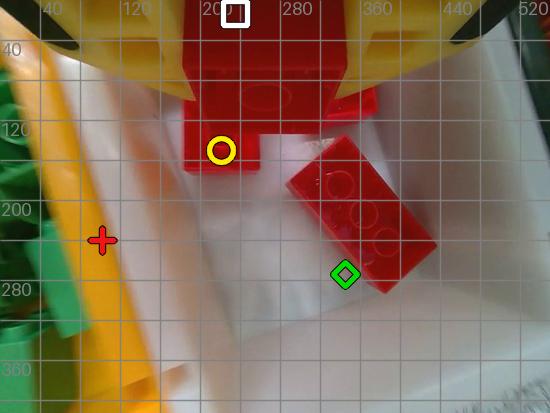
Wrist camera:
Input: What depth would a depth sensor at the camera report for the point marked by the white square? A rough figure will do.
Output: 7cm
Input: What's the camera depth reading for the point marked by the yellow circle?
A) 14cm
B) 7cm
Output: A
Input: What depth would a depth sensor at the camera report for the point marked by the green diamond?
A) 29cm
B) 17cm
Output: B
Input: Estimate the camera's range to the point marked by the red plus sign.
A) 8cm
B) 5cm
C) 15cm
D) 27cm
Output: A
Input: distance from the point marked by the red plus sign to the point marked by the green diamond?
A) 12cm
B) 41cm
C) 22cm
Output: A
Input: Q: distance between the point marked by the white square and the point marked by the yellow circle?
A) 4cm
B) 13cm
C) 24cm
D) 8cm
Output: D
